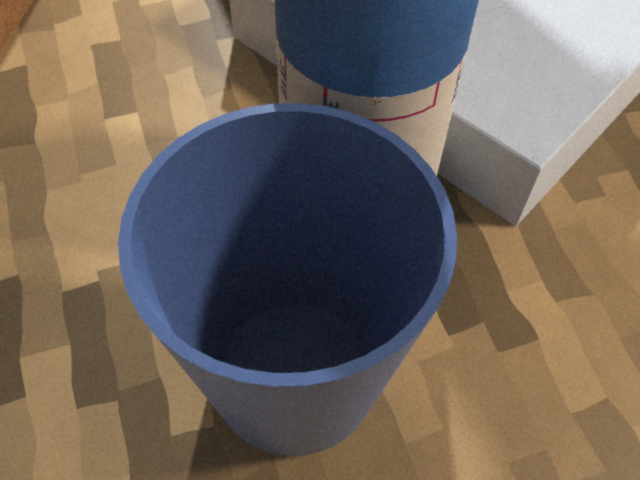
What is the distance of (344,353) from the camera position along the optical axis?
25.6 cm

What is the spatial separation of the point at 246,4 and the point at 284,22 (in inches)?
5.36

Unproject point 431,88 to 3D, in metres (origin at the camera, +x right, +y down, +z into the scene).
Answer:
(0.032, -0.043, 0.204)

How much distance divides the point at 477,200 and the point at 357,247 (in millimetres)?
88

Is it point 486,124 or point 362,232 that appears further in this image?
point 486,124

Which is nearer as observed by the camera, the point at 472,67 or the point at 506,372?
the point at 506,372

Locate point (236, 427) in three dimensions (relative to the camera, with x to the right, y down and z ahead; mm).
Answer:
(-26, 58, 221)

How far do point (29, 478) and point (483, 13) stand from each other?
24.9 cm

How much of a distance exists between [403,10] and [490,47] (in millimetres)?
123

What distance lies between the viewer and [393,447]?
24.2 cm

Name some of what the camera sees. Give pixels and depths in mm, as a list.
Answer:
- cup (288, 265): 249 mm

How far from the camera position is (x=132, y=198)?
0.181 meters

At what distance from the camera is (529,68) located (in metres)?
0.287

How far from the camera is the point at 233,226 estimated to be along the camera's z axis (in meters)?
0.224

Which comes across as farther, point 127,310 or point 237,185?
point 127,310

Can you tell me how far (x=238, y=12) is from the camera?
1.091 feet

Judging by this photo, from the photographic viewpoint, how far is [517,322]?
268mm

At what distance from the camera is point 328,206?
224 mm
